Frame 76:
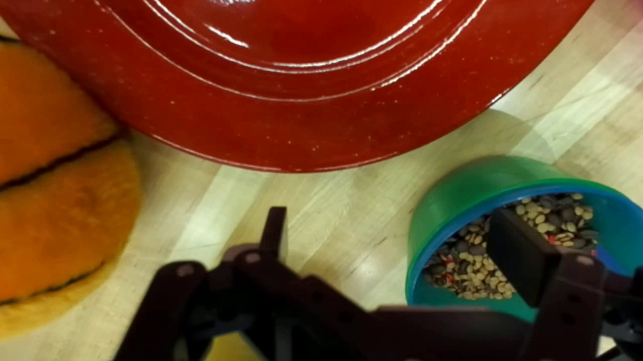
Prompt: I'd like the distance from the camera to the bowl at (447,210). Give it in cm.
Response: 18.4

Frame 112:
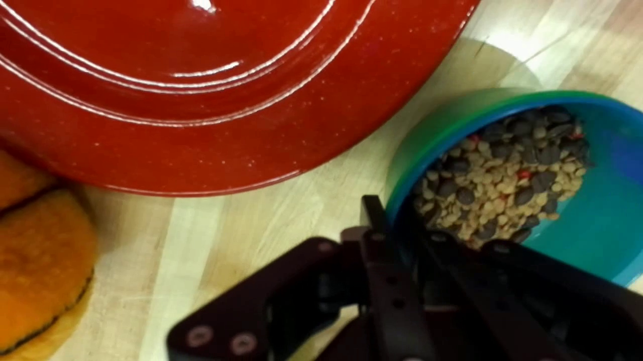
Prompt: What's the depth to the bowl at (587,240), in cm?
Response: 19.0

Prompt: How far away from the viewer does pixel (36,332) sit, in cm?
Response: 15.4

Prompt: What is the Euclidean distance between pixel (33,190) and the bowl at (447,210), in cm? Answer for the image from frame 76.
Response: 17.2

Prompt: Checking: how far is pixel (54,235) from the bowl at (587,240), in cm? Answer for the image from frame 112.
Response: 25.3

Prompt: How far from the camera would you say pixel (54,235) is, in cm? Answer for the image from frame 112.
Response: 15.7

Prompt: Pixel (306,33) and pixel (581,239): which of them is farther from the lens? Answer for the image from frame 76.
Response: pixel (581,239)

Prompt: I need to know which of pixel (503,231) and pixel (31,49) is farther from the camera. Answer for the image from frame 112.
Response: pixel (503,231)

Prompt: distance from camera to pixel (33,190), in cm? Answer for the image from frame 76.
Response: 12.8

